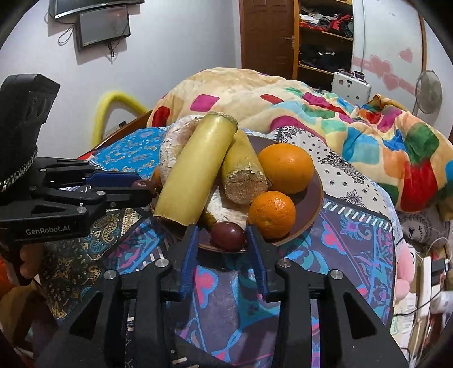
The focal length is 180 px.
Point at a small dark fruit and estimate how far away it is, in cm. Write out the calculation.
Pixel: (228, 235)
Opposite edges: (223, 249), (232, 222)
Apparent size = sqrt((232 - 223)^2 + (249 - 222)^2) = 28 px
True size ≈ 2.0 cm
Distance from the camera = focal length * true size / apparent size = 180 * 2.0 / 28 = 12.9 cm
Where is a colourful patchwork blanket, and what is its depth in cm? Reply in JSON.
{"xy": [252, 98], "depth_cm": 49.2}
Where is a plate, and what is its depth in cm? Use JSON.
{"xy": [307, 201], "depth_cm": 16.2}
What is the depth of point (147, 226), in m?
0.166
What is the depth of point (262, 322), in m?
0.097
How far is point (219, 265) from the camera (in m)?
0.134
